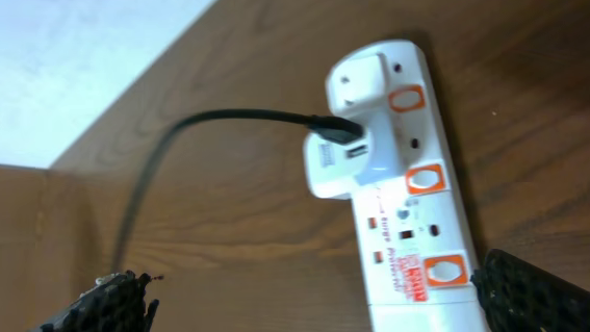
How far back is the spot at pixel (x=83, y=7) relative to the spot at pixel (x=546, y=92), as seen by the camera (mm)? about 273 mm
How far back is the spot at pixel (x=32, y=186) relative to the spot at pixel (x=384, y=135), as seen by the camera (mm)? about 884 mm
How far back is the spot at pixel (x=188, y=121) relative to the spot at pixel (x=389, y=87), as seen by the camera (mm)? about 241 mm
